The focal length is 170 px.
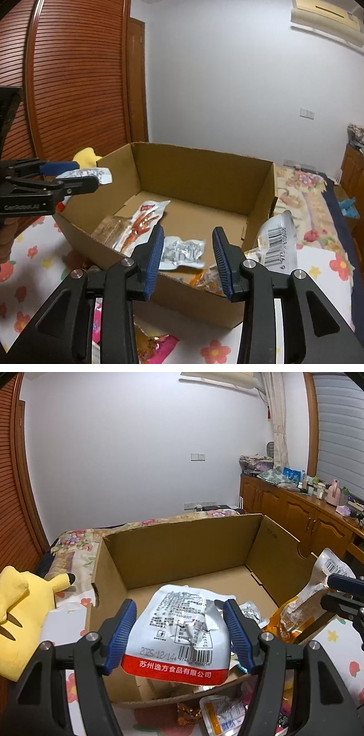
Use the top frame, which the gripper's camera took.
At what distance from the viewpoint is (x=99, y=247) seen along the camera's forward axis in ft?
0.473

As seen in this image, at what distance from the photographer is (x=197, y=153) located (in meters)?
0.318

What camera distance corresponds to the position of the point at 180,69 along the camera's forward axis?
1722mm

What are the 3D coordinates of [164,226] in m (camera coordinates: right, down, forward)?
(-0.034, 0.085, 0.319)

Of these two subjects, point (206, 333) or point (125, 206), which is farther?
point (125, 206)

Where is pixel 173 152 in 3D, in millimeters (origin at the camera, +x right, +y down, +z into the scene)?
(-18, -59, 341)

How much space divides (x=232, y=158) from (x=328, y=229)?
73.1 cm

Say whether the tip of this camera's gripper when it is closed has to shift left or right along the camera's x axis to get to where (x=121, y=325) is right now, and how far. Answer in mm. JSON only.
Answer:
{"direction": "left", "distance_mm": 26}

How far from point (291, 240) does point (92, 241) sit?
0.579ft

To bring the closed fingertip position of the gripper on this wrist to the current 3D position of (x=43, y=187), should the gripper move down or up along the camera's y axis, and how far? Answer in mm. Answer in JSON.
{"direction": "up", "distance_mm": 35}

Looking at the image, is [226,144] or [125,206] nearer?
[125,206]

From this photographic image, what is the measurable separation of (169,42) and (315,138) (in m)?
2.027

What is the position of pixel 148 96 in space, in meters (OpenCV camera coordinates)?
(-0.454, -1.131, 2.069)

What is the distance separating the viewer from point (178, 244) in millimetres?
259

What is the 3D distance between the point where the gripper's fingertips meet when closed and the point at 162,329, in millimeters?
151

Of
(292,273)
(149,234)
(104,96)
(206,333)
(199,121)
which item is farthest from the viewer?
(199,121)

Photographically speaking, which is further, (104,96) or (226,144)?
(226,144)

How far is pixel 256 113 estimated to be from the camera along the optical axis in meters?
1.633

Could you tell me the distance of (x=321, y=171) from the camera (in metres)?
1.552

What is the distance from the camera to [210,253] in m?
0.261

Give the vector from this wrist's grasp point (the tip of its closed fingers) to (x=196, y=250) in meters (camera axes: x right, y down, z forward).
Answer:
(0.017, 0.064, 0.119)

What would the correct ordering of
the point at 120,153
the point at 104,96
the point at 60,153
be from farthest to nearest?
the point at 104,96
the point at 60,153
the point at 120,153

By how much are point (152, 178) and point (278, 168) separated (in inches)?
41.97

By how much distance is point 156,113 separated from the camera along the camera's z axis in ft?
7.023

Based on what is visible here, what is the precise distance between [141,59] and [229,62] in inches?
41.89

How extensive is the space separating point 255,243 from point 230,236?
0.521 feet

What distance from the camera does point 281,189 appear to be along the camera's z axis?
3.029ft
